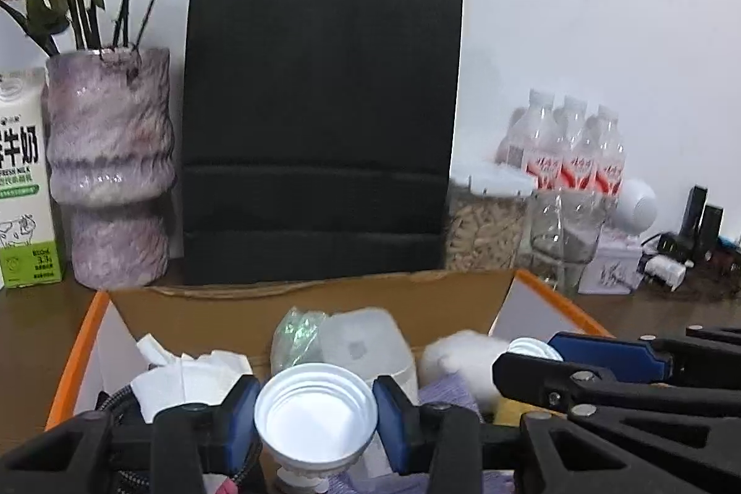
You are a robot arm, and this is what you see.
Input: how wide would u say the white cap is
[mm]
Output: 35 millimeters
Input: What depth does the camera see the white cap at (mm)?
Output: 129 millimeters
